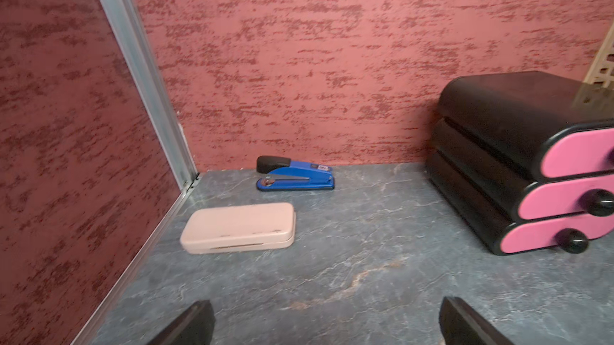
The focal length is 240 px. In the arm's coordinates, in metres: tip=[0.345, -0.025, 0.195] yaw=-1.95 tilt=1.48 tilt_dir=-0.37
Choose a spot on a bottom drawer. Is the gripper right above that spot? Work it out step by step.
Bottom drawer: pixel (506, 236)
Spot straight below the gripper: below the image
Gap right in the image ≈ 0.229 m
Gap up in the image ≈ 0.169 m
Image right, in the arm's axes = (cos(yaw), sin(yaw)) = (cos(-1.95), sin(-1.95)) = (-0.370, -0.929)
Image up, in the arm's axes = (-sin(yaw), cos(yaw)) = (0.929, -0.370)
Move = gap right * image right + gap up * image up = 0.229 * (-0.370, -0.929) + 0.169 * (0.929, -0.370) = (0.072, -0.275) m
Goal = tip + move = (0.345, -0.025) + (0.072, -0.275) = (0.417, -0.300) m
Distance to move = sqrt(0.072^2 + (-0.275)^2) = 0.284 m
Lined up (within 0.02 m)? 0.284 >= 0.02, so no
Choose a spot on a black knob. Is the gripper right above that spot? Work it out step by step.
Black knob: pixel (572, 241)
Spot straight below the gripper: below the image
Gap right in the image ≈ 0.310 m
Gap up in the image ≈ 0.162 m
Image right, in the arm's axes = (cos(yaw), sin(yaw)) = (cos(-1.95), sin(-1.95)) = (-0.370, -0.929)
Image up, in the arm's axes = (-sin(yaw), cos(yaw)) = (0.929, -0.370)
Move = gap right * image right + gap up * image up = 0.310 * (-0.370, -0.929) + 0.162 * (0.929, -0.370) = (0.036, -0.348) m
Goal = tip + move = (0.345, -0.025) + (0.036, -0.348) = (0.381, -0.373) m
Distance to move = sqrt(0.036^2 + (-0.348)^2) = 0.350 m
Lined up (within 0.02 m)? 0.350 >= 0.02, so no
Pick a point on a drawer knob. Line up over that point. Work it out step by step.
Drawer knob: pixel (598, 202)
Spot straight below the gripper: below the image
Gap right in the image ≈ 0.307 m
Gap up in the image ≈ 0.161 m
Image right, in the arm's axes = (cos(yaw), sin(yaw)) = (cos(-1.95), sin(-1.95)) = (-0.370, -0.929)
Image up, in the arm's axes = (-sin(yaw), cos(yaw)) = (0.929, -0.370)
Move = gap right * image right + gap up * image up = 0.307 * (-0.370, -0.929) + 0.161 * (0.929, -0.370) = (0.036, -0.345) m
Goal = tip + move = (0.345, -0.025) + (0.036, -0.345) = (0.381, -0.370) m
Distance to move = sqrt(0.036^2 + (-0.345)^2) = 0.347 m
Already lined up (within 0.02 m)? 0.347 >= 0.02, so no
